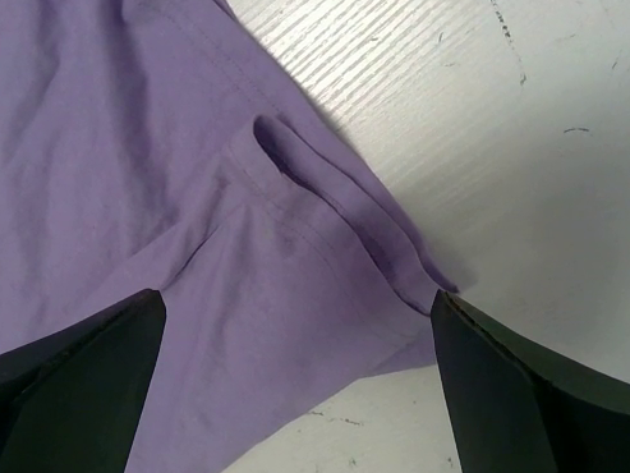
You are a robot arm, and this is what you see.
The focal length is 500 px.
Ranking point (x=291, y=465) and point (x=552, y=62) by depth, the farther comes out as point (x=291, y=465).
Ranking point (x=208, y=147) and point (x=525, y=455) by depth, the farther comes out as point (x=208, y=147).
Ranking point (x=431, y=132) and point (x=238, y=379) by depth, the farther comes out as point (x=238, y=379).
